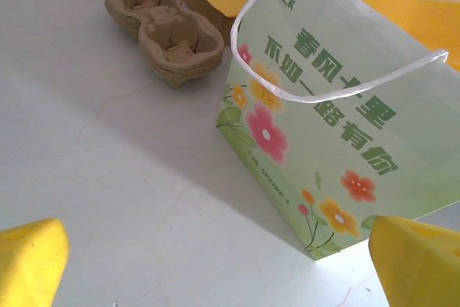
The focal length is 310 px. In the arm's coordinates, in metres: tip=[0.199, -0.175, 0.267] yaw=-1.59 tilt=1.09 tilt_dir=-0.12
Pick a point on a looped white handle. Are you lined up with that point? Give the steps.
Looped white handle: pixel (440, 53)
Spot straight below the gripper: (171, 306)
Offset right in the image: about 0.110 m
Offset up in the image: about 0.086 m
Image right, in the arm's axes = (cos(yaw), sin(yaw)) = (cos(-1.59), sin(-1.59)) = (-0.019, -1.000)
Image up, in the arm's axes = (-sin(yaw), cos(yaw)) = (1.000, -0.019)
Move = offset right * image right + offset up * image up = 0.110 * (-0.019, -1.000) + 0.086 * (1.000, -0.019) = (0.084, -0.112) m
Goal = tip + move = (0.199, -0.175) + (0.084, -0.112) = (0.283, -0.287) m
Distance to move = sqrt(0.084^2 + (-0.112)^2) = 0.140 m
Lined up (within 0.02 m)? 0.140 >= 0.02, so no
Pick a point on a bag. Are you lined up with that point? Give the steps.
Bag: pixel (356, 152)
Spot straight below the gripper: (171, 306)
Offset right in the image: about 0.118 m
Offset up in the image: about 0.083 m
Image right, in the arm's axes = (cos(yaw), sin(yaw)) = (cos(-1.59), sin(-1.59)) = (-0.019, -1.000)
Image up, in the arm's axes = (-sin(yaw), cos(yaw)) = (1.000, -0.019)
Move = offset right * image right + offset up * image up = 0.118 * (-0.019, -1.000) + 0.083 * (1.000, -0.019) = (0.081, -0.120) m
Goal = tip + move = (0.199, -0.175) + (0.081, -0.120) = (0.280, -0.295) m
Distance to move = sqrt(0.081^2 + (-0.120)^2) = 0.145 m
Lined up (within 0.02 m)? 0.145 >= 0.02, so no
